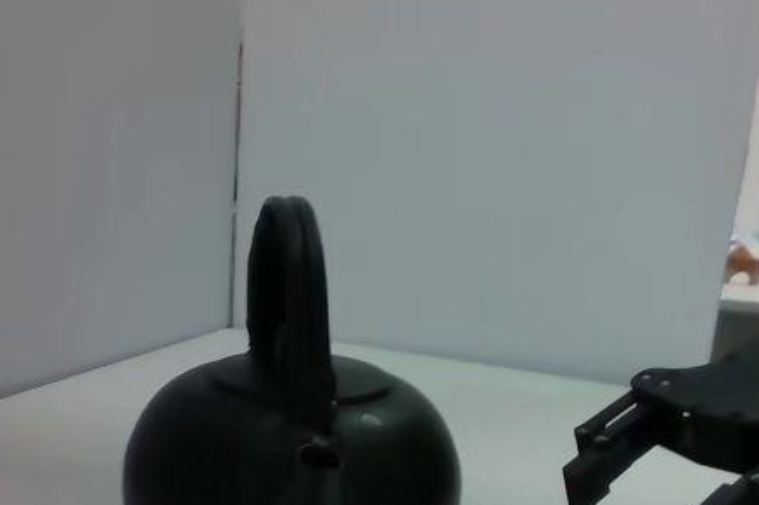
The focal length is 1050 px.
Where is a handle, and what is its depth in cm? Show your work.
Pixel: (289, 286)
Edges: (278, 197), (295, 408)
Apparent span = sqrt((295 - 278)^2 + (408 - 197)^2) = 212 px
Physical span ≈ 8.0 cm
Distance from the camera = focal length * physical span / apparent span = 1050 * 8.0 / 212 = 39.6 cm
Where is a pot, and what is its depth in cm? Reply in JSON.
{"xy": [293, 493], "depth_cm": 33.8}
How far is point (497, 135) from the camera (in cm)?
80.3
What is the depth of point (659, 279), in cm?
79.0
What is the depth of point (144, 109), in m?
0.744
